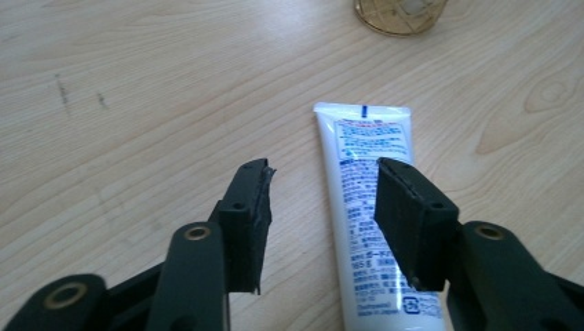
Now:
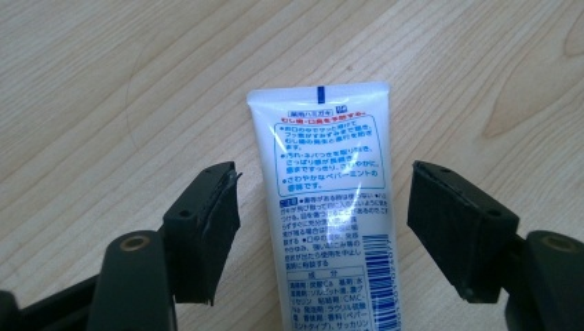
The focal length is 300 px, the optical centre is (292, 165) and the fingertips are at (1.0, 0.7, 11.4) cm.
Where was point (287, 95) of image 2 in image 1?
[341, 108]
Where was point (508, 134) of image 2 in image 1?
[494, 153]
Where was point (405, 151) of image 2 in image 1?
[421, 155]
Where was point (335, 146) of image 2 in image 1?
[376, 137]
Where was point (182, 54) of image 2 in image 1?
[268, 80]
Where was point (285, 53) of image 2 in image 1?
[339, 88]
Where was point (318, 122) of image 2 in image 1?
[363, 126]
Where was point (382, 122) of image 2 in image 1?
[407, 128]
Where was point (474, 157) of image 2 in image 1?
[471, 165]
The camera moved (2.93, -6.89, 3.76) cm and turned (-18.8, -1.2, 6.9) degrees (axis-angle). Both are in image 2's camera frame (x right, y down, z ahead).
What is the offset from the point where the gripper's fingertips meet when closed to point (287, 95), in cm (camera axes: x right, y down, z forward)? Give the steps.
Same point in image 1: (341, 108)
Lens distortion: small
Without the rotation = (341, 108) rotated by (18.8, 1.2, -6.9) degrees = (340, -12)
Parallax in y = -12 − 95 = -107 px
Pixels from centre = -12 − 165 = -177 px
Depth = (focal length × move down − pixels from centre × move ahead) / parallax = (300 × (-6.89) − (-177) × 3.76) / (-107) = (-2067 − (-665.52)) / (-107) = -1401.48 / (-107) = 13.1 cm
Right of the camera = (x − centre x) × depth / focal length = (287 − 292) × 13.1 / 300 = -0.2 cm
Down from the camera = (y − centre y) × depth / focal length = (95 − 165) × 13.1 / 300 = -3.1 cm
From the fingertips = (right, down, depth) − fingertips = (-0.2, -3.1, 13.1) − (1.0, 0.7, 11.4) = (-1.2, -3.8, 1.7) cm
Between the fingers? no
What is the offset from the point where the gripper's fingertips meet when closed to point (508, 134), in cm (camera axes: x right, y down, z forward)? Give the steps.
Same point in image 1: (494, 153)
Lens distortion: small
Without the rotation = (494, 153) rotated by (18.8, 1.2, -6.9) degrees = (512, 20)
Parallax in y = 20 − 134 = -114 px
Pixels from centre = 20 − 165 = -145 px
Depth = (focal length × move down − pixels from centre × move ahead) / parallax = (300 × (-6.89) − (-145) × 3.76) / (-114) = (-2067 − (-545.2)) / (-114) = -1521.8 / (-114) = 13.3 cm
Right of the camera = (x − centre x) × depth / focal length = (508 − 292) × 13.3 / 300 = 9.6 cm
Down from the camera = (y − centre y) × depth / focal length = (134 − 165) × 13.3 / 300 = -1.4 cm
From the fingertips = (right, down, depth) − fingertips = (9.6, -1.4, 13.3) − (1.0, 0.7, 11.4) = (8.6, -2.1, 1.9) cm
Between the fingers? no
